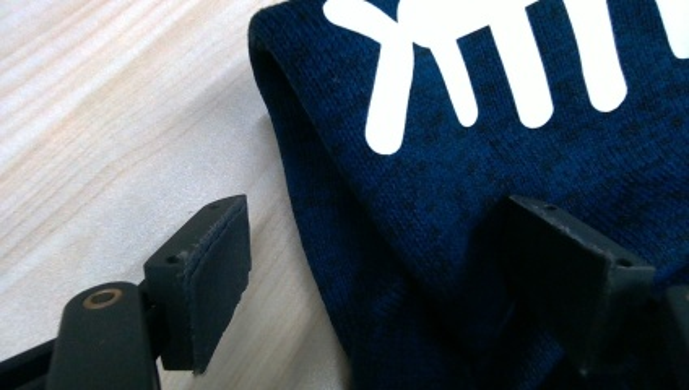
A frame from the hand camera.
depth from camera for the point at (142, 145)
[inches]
4.5 in
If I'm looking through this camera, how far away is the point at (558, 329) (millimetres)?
74 mm
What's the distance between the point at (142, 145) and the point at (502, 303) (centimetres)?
11.8 cm
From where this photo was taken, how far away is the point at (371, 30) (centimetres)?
9.2 cm
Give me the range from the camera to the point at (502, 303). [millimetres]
93 mm
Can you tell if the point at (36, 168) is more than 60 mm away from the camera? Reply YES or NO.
YES
